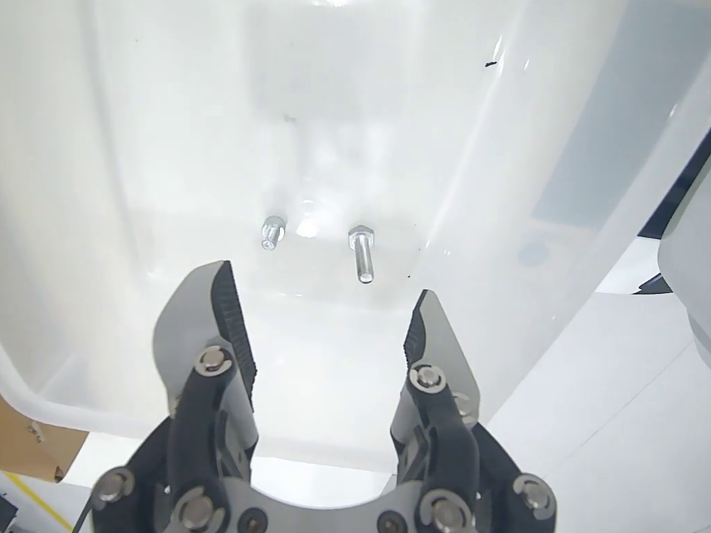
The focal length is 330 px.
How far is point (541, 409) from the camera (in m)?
1.348
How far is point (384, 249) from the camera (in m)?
0.189
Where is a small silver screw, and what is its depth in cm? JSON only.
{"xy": [273, 227], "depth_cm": 17.6}
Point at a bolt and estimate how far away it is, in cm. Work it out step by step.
Pixel: (362, 237)
Edges: (361, 225), (361, 282)
Apparent size = 282 - 225 = 57 px
True size ≈ 3.1 cm
Depth = focal length · true size / apparent size = 330 · 3.1 / 57 = 17.9 cm
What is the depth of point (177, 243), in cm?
19.3
